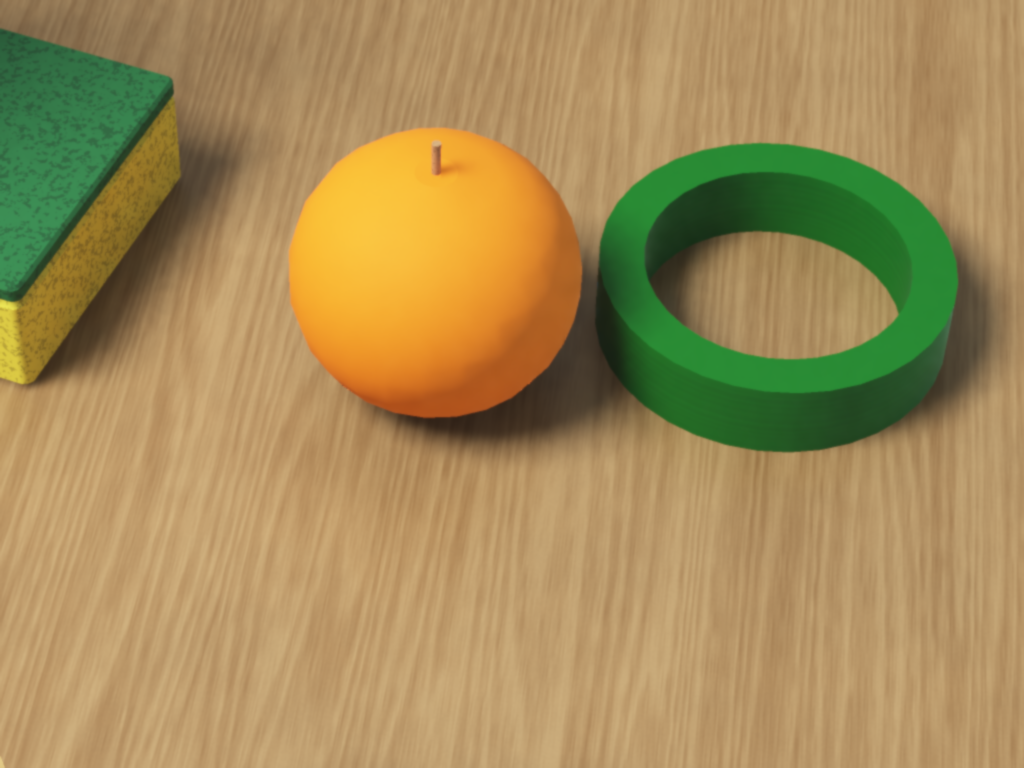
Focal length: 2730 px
Query: How far is pixel (765, 221) from me, looking through this camera in cm? Roughly is fine. Leave out the unit.
Result: 81
Query: Q: distance between pixel (315, 114) and pixel (765, 221) in cm? Roughly is fine. Leave out the unit.
Result: 14
Query: Can you tell me whether pixel (404, 292) or pixel (799, 85) is closer to the camera?
Result: pixel (404, 292)
Query: Tell me how far into the scene pixel (711, 401) sits, measured from the camera. In cm, please. Roughly is fine. Leave out the unit.
Result: 75
Query: Quick check: how far is pixel (404, 292) from pixel (395, 189) in cm? Roughly is fine. Leave out the unit.
Result: 3
